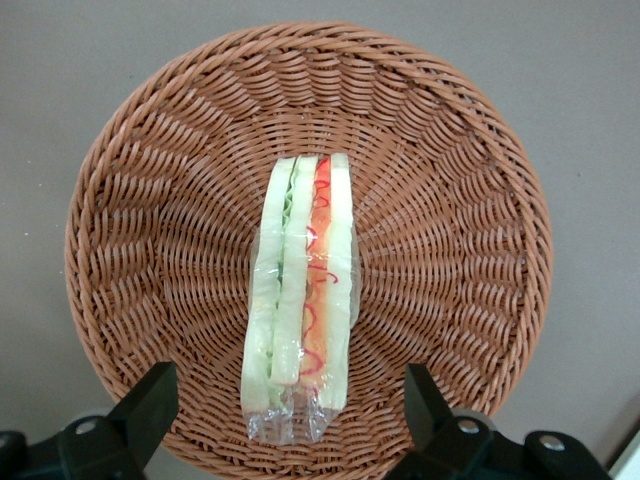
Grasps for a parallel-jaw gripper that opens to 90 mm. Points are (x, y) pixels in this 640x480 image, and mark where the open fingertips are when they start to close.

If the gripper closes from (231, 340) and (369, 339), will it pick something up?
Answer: Yes

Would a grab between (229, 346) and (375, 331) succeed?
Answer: Yes

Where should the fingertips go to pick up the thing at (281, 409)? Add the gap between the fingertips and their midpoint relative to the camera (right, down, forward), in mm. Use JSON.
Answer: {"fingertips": [[231, 313], [372, 305]], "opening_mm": 69, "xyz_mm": [-10, 32, 190]}

